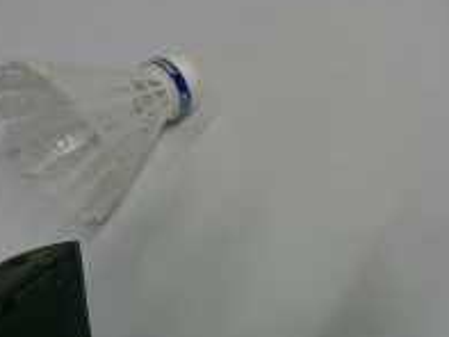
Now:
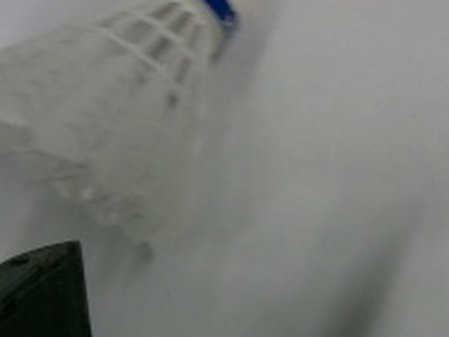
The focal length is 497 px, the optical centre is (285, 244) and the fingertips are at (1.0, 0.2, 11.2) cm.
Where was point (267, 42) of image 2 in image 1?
[208, 125]
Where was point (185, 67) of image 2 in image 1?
[155, 120]
